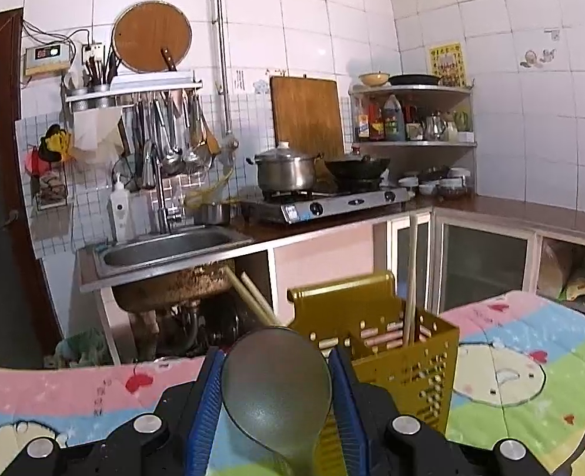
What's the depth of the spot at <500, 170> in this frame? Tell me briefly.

Somewhere near 1.86 m.

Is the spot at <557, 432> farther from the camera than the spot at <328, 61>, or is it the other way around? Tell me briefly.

The spot at <328, 61>.

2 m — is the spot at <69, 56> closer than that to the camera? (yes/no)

Yes.

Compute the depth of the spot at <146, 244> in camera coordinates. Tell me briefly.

I'd estimate 1.31 m.

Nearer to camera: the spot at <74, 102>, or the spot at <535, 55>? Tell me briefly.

the spot at <74, 102>

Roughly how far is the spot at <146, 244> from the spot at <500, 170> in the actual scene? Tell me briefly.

Estimated: 1.90 m.

